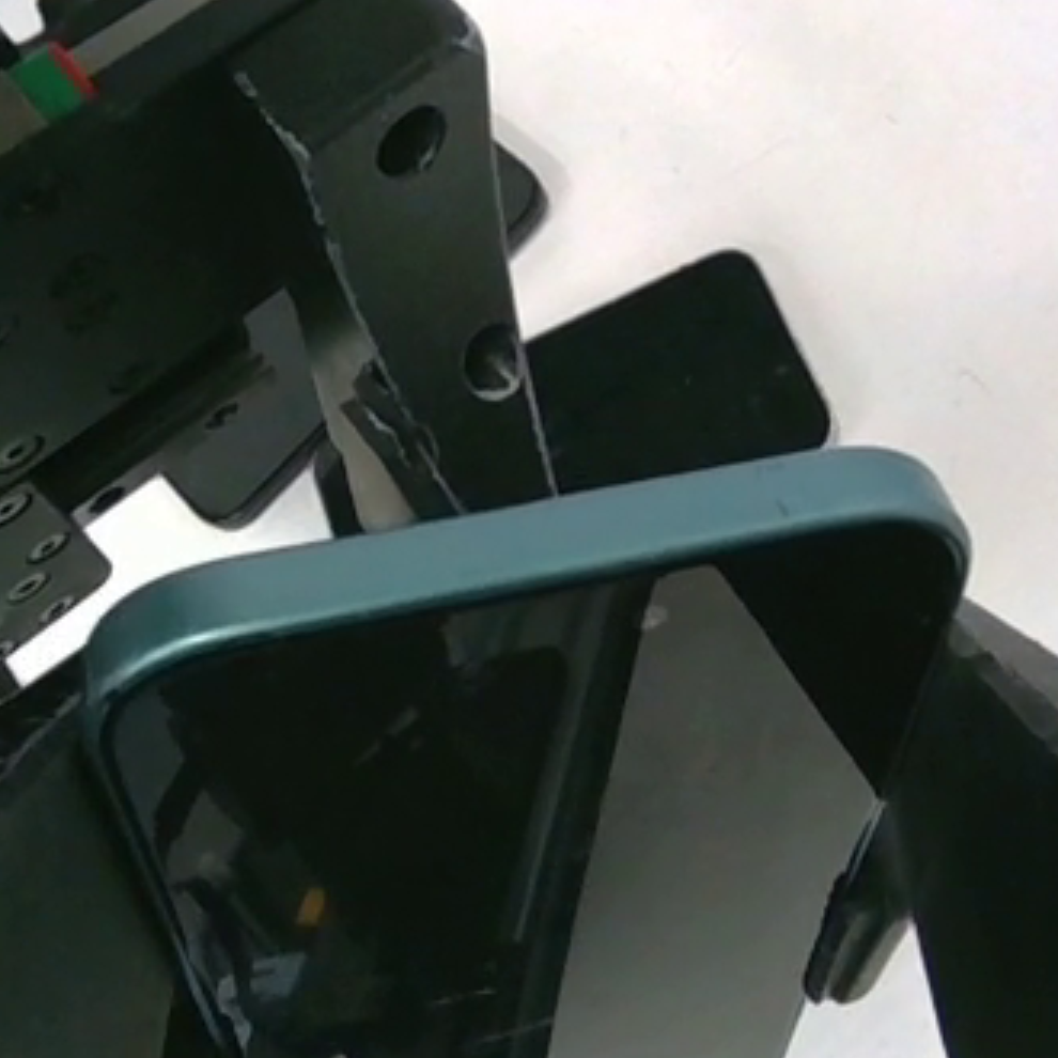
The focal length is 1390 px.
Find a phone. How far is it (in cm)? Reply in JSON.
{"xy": [498, 738], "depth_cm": 11.2}
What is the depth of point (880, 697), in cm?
12.0
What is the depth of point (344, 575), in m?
0.102
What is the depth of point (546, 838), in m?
0.123
